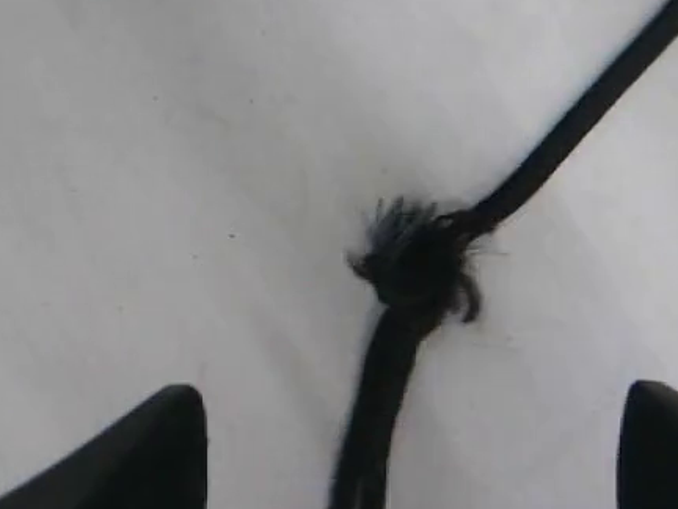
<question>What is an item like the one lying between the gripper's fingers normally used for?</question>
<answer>Tying or fastening things</answer>
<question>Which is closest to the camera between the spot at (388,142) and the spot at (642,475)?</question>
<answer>the spot at (642,475)</answer>
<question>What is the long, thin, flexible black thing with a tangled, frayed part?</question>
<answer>A black cord</answer>
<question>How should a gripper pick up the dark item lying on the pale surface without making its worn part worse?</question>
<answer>Grip an intact section, lift gently</answer>
